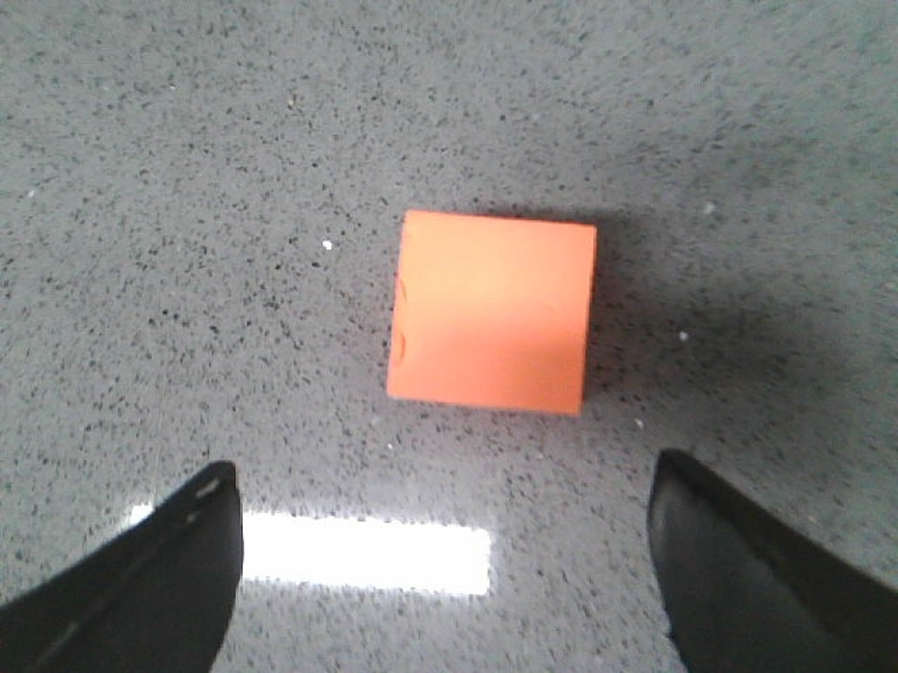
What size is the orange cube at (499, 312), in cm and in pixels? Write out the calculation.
True size ≈ 6.1 cm
Opposite edges: (396, 303), (588, 320)
Size in the image = √((588 - 396)² + (320 - 303)²) = 193 px
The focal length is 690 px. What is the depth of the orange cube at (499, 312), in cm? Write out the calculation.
Depth = focal length · true size / size in the image = 690 · 6.1 / 193 = 21.8 cm
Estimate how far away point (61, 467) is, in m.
0.286
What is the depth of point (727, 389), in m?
0.265
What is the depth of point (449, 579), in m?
0.267
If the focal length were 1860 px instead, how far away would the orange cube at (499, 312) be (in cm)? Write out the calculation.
Depth = focal length · true size / size in the image = 1860 · 6.1 / 193 = 58.8 cm
